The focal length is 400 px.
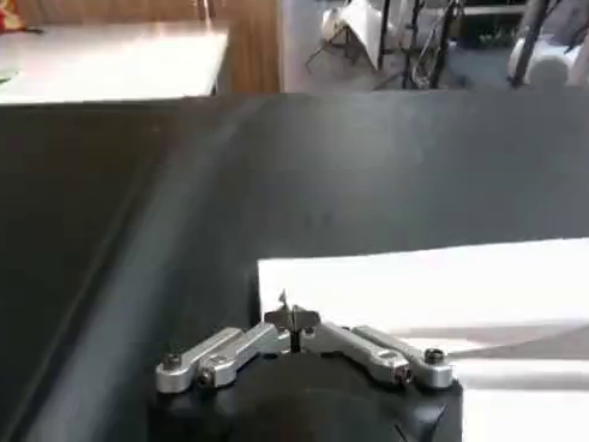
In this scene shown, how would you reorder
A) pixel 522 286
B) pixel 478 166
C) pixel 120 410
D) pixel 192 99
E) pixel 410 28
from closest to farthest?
pixel 120 410
pixel 522 286
pixel 478 166
pixel 192 99
pixel 410 28

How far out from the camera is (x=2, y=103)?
614 mm

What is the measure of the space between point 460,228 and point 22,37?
115.2 centimetres

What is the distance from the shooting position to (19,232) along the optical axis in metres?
0.351

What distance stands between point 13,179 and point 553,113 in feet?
2.199

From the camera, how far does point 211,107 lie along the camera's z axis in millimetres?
571

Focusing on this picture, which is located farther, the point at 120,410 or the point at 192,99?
the point at 192,99

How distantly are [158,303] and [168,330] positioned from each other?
2.8 centimetres

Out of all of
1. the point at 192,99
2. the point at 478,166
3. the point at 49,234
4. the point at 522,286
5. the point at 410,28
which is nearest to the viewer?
the point at 522,286

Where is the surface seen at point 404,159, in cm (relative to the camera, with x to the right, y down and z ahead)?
(12.2, -6.9, 44.9)

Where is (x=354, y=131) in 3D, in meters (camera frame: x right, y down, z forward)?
(0.075, -0.112, 0.503)

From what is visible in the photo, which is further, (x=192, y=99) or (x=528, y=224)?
(x=192, y=99)

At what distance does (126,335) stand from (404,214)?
255 mm

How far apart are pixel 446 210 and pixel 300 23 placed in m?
4.775

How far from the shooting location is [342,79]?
3.114 metres

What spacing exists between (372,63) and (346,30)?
54.3 cm

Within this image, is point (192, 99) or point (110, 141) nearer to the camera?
point (110, 141)

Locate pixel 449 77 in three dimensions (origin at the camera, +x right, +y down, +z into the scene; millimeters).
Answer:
(1167, -1085, 3057)

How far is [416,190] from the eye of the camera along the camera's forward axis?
0.402 metres

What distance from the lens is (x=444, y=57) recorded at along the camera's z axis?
7.544ft

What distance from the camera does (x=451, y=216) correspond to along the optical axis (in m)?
0.368

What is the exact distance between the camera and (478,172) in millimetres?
427

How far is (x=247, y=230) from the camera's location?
0.352m
